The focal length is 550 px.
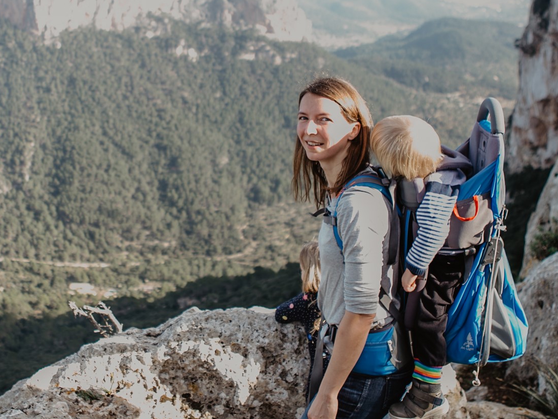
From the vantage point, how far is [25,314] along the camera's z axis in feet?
157

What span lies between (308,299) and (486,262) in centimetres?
117

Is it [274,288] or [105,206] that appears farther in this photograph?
[105,206]

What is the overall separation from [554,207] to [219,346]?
662cm

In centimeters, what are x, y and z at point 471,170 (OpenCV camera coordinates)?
(78, -16, 232)

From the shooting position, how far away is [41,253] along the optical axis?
66.7 m

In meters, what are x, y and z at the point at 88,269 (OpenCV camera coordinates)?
(-22.18, 6.92, 63.03)

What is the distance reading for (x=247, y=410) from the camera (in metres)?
3.38

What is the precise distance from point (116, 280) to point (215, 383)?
5953cm

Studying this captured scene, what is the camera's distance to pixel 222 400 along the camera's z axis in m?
3.36

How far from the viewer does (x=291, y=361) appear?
3.39m

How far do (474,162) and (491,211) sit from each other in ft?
0.82

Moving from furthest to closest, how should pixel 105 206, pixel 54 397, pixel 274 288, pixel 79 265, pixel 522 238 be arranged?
pixel 105 206 → pixel 79 265 → pixel 274 288 → pixel 522 238 → pixel 54 397

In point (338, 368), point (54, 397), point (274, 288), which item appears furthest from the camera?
point (274, 288)

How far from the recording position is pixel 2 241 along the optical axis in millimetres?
67987

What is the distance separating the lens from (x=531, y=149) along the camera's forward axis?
1180 inches

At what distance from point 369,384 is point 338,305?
1.13ft

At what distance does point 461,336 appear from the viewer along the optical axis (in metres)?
2.29

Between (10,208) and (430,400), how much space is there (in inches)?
3204

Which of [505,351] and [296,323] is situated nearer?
[505,351]

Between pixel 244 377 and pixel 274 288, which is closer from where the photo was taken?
pixel 244 377

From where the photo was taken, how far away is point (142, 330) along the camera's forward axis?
159 inches

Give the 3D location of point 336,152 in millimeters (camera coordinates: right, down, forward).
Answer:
(231, -234, 2290)
